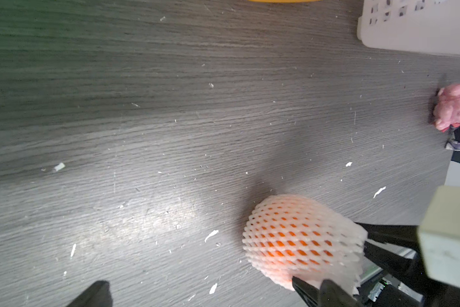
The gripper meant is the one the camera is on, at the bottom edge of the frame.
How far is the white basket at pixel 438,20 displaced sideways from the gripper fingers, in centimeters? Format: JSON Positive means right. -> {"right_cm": 17.7}
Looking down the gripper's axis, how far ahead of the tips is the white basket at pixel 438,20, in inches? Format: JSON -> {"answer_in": 5.3}
